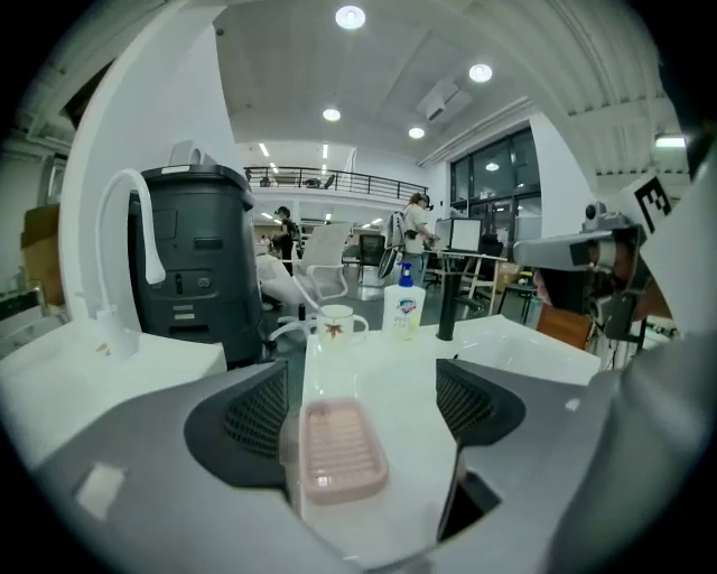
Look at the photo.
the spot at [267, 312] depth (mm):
1578
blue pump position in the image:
[406, 276]
